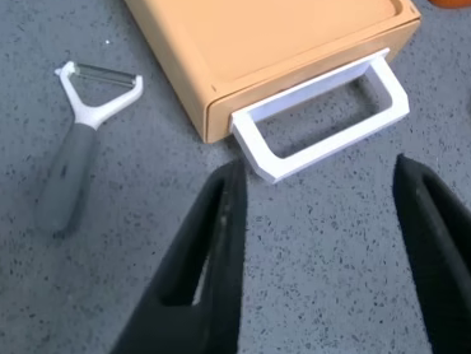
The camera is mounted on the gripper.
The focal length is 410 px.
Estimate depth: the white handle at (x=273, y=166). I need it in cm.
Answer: Approximately 30.5 cm
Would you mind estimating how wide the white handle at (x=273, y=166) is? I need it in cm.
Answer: Approximately 5.8 cm
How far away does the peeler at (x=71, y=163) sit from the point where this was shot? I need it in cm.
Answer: Approximately 30.0 cm
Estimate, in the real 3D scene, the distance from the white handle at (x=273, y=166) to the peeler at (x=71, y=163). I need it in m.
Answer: Approximately 0.148 m
